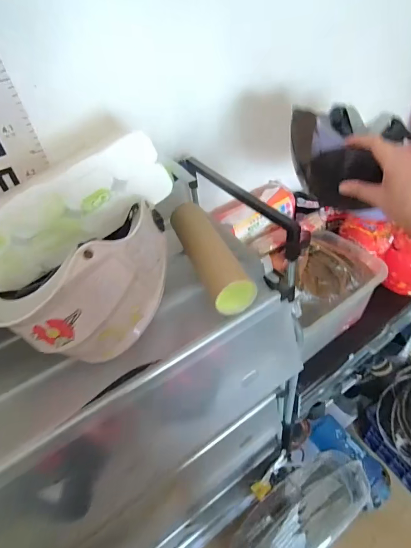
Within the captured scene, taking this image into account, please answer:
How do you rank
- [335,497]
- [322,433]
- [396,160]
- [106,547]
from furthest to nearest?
1. [322,433]
2. [335,497]
3. [106,547]
4. [396,160]

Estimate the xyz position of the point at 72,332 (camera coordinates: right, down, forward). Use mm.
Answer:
(-146, 64, 383)

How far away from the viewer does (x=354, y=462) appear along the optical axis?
1074 mm

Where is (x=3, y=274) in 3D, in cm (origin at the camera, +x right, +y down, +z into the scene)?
(-24.8, 0.0, 42.5)

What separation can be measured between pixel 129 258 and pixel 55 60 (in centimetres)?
31.9

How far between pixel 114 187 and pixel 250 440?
2.278ft

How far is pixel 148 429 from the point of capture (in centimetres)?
54.9

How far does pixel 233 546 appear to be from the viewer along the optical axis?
1.00 m

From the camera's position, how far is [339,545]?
1249 millimetres

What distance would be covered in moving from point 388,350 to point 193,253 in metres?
0.93

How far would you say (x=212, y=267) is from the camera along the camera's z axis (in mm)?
541

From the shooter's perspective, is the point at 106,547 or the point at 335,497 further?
the point at 335,497

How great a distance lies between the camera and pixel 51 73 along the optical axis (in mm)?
477

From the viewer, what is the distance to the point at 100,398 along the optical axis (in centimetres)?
44.8

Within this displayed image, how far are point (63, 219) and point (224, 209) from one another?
381mm

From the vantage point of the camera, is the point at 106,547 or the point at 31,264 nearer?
the point at 31,264

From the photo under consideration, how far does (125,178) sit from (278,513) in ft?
3.42

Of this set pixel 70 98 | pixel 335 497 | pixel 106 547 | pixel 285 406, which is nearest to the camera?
pixel 70 98

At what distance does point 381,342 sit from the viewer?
2.981 ft

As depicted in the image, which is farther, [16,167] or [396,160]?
[16,167]

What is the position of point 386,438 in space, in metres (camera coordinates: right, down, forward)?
(0.661, 0.594, 1.253)

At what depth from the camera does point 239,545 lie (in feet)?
3.27

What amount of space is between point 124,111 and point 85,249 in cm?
31.8
